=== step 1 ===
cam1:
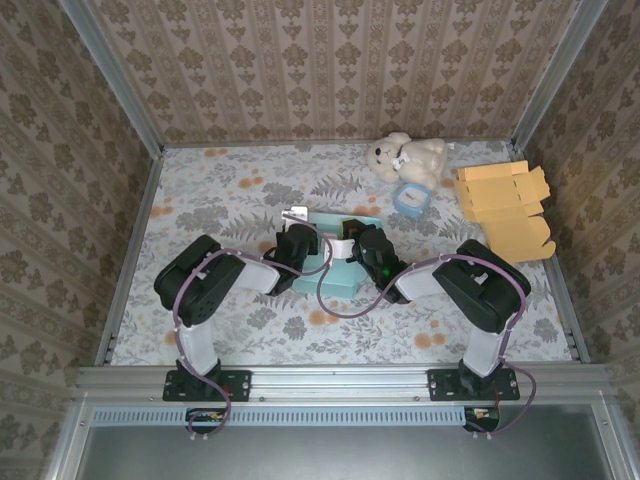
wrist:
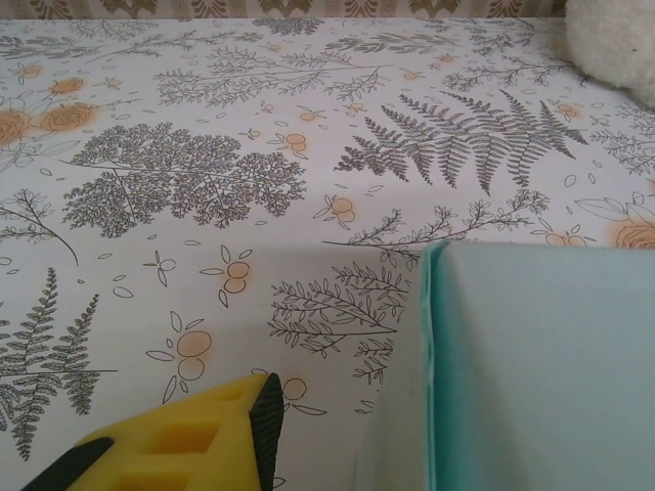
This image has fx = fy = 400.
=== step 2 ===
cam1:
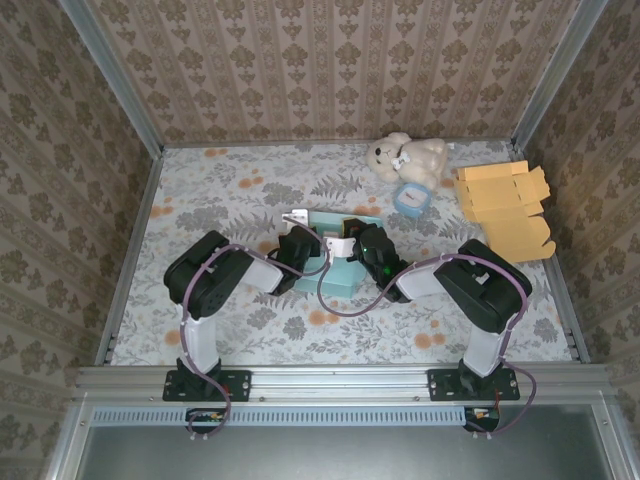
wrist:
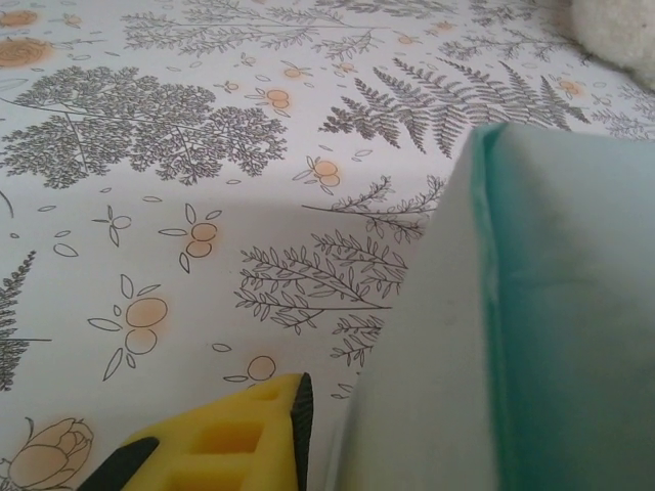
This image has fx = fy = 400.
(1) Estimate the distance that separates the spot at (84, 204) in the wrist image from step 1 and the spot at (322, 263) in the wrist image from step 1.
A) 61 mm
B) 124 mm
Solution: B)
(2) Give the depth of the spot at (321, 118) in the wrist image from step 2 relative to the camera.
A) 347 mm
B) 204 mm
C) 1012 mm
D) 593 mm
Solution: B)
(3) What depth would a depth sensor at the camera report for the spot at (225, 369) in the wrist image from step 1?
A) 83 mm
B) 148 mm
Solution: B)
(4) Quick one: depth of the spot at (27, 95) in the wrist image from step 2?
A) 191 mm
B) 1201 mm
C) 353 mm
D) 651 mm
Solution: A)
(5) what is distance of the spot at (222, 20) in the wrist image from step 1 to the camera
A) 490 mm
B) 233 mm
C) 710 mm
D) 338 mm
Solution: D)
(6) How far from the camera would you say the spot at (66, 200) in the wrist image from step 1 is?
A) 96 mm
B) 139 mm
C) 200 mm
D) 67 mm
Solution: C)
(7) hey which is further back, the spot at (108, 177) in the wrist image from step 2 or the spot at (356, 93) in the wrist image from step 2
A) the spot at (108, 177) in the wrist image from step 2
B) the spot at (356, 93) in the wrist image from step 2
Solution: B)
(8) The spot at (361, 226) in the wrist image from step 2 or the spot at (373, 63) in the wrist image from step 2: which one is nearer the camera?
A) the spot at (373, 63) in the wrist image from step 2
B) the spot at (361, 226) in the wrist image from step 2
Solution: B)
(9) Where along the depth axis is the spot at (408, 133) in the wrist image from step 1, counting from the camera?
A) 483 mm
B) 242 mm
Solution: B)
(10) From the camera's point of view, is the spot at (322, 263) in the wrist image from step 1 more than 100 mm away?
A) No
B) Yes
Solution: B)
